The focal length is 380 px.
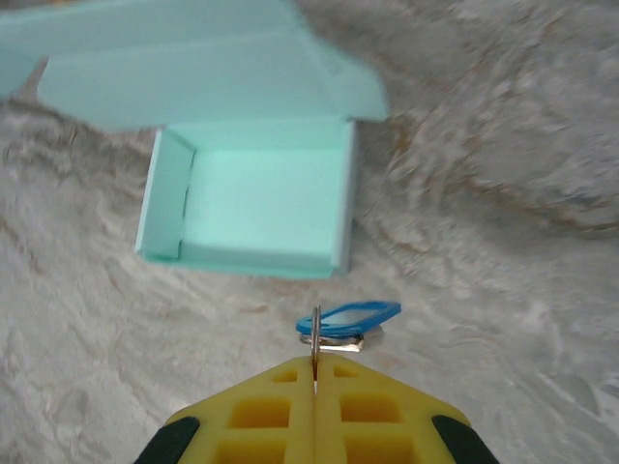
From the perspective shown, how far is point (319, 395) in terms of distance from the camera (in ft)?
0.232

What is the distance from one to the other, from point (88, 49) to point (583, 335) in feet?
1.032

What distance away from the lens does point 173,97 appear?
23.3 cm

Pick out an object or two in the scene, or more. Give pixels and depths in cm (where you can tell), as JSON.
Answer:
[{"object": "blue key tag", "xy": [350, 316]}, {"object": "paper box", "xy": [256, 208], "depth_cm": 30.4}]

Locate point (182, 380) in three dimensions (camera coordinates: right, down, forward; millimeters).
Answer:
(-100, 115, 293)

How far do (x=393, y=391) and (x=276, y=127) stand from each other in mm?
233

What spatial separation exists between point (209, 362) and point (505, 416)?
0.676ft

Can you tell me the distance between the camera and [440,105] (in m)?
0.281

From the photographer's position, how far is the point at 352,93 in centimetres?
21.0

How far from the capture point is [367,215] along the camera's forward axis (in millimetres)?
279

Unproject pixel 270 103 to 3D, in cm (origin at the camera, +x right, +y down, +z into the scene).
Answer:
(-2.5, -8.1, 23.7)

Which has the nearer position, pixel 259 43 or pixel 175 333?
pixel 259 43

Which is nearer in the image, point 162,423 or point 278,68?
point 278,68

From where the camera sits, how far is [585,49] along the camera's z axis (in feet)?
0.852

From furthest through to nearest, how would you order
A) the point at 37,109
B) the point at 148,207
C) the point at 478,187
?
the point at 37,109
the point at 148,207
the point at 478,187

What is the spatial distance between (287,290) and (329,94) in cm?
14.3

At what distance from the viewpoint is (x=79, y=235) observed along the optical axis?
1.158 ft

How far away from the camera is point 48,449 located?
31.3cm
